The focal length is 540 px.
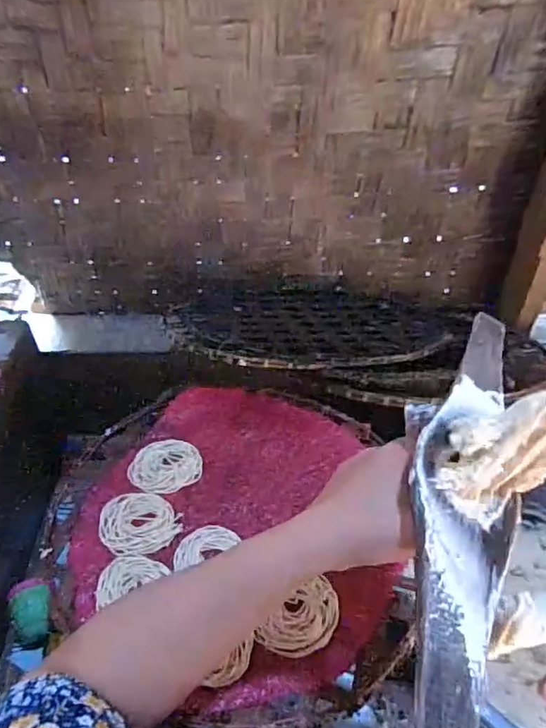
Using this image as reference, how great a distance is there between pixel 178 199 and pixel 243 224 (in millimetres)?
107

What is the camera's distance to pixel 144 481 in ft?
1.855

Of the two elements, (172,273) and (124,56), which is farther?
(172,273)

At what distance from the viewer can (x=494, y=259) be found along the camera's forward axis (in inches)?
36.25

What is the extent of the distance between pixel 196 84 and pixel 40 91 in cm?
20.9

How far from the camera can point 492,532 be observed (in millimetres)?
285

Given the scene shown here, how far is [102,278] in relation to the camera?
954 mm

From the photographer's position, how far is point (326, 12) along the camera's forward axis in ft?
2.290

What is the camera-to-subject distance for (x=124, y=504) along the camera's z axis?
1.762ft

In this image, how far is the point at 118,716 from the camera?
11.05 inches

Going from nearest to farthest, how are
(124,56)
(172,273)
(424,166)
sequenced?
1. (124,56)
2. (424,166)
3. (172,273)

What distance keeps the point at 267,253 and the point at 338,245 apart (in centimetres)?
11.2

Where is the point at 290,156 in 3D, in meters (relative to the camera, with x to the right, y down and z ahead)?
(0.014, -0.278, 0.813)

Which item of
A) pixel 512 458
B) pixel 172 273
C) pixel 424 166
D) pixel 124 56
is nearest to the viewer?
pixel 512 458

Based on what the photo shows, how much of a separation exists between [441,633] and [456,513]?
0.066 metres

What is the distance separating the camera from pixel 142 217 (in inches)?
35.00

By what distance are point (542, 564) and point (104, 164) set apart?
0.798m

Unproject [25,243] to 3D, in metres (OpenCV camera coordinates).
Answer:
(-0.429, -0.199, 0.906)

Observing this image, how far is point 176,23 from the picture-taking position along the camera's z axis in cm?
70.3

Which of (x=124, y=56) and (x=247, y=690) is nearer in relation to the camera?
(x=247, y=690)

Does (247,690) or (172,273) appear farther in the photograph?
(172,273)

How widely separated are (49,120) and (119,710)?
2.487ft

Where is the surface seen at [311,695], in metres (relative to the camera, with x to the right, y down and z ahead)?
(0.030, 0.276, 0.415)
